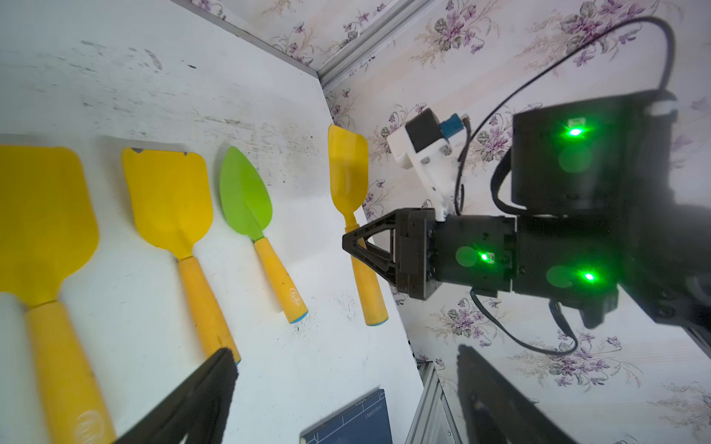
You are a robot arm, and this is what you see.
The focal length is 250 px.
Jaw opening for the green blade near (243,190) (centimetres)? About 6.2 cm
